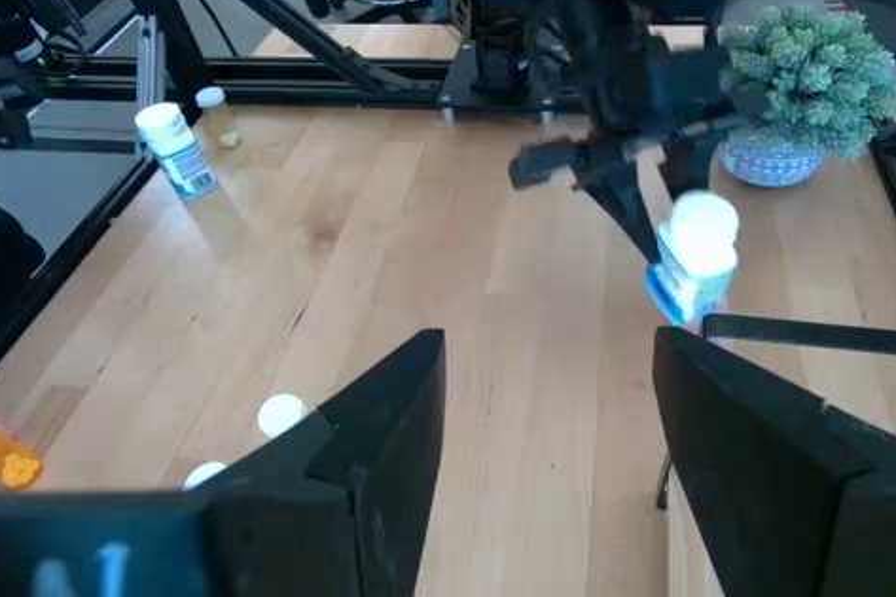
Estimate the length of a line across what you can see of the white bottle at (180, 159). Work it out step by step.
Physical size ≈ 8.7 cm
Edge pixels: (151, 107), (199, 193)
Apparent size = sqrt((199 - 151)^2 + (193 - 107)^2) = 98 px
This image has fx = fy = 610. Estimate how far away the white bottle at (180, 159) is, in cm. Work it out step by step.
Distance from the camera = focal length * physical size / apparent size = 610 * 8.7 / 98 = 54.2 cm
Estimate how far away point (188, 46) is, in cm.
65.4
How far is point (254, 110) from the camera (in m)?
0.691
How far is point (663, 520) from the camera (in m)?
0.356
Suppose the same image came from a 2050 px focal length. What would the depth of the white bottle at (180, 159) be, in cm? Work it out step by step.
Distance from the camera = focal length * physical size / apparent size = 2050 * 8.7 / 98 = 182.0 cm
